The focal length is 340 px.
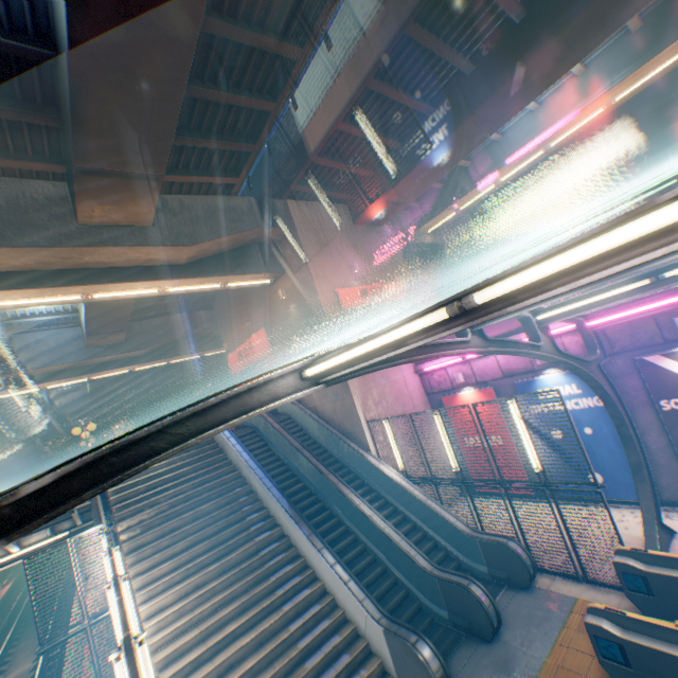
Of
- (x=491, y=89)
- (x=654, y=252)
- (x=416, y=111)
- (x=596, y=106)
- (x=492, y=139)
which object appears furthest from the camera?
(x=492, y=139)

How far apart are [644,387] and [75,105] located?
52.6 ft

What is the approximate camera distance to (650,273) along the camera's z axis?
6531 millimetres

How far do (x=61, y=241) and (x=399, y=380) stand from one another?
13.3m

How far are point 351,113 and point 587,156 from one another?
25.4m

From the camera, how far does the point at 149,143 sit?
337 inches

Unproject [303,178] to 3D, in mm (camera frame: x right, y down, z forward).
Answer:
(-1557, -7042, 14875)

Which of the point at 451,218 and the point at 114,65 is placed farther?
the point at 451,218

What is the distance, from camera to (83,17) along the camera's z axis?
5754mm

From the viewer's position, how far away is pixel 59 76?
7.49 m

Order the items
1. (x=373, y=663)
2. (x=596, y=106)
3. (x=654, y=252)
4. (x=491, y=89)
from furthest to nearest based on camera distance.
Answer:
1. (x=596, y=106)
2. (x=491, y=89)
3. (x=373, y=663)
4. (x=654, y=252)

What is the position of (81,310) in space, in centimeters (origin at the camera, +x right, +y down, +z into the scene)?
(-1434, -156, 1884)

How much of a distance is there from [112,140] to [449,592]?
1373 centimetres

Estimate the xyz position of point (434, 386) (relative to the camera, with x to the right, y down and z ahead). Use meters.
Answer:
(4.48, 2.20, 15.83)

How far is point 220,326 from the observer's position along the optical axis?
79.0 ft

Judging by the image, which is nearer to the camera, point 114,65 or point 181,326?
point 114,65

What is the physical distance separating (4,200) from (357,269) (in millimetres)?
11971

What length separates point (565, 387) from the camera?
1152 cm

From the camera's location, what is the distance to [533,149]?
1553 cm

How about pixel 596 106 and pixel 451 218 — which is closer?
pixel 596 106

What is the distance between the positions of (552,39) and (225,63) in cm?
917

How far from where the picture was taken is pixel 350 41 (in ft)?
35.4

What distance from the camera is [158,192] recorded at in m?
10.3
